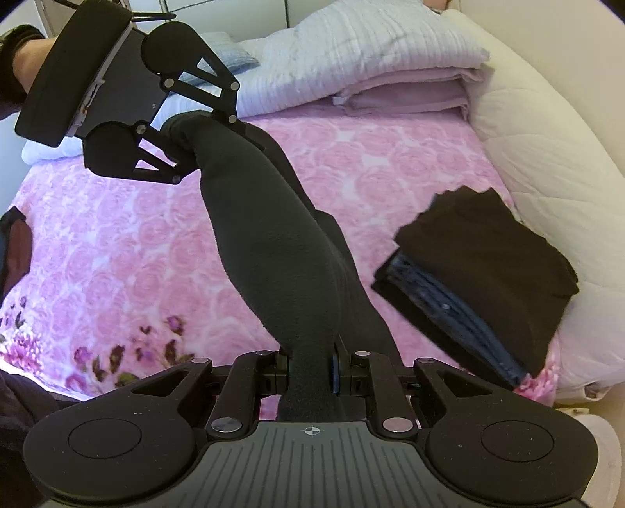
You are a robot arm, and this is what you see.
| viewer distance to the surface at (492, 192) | 16.8 inches |
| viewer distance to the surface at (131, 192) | 28.7 inches |
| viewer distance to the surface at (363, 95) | 29.6 inches |
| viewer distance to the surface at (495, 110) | 24.2 inches |
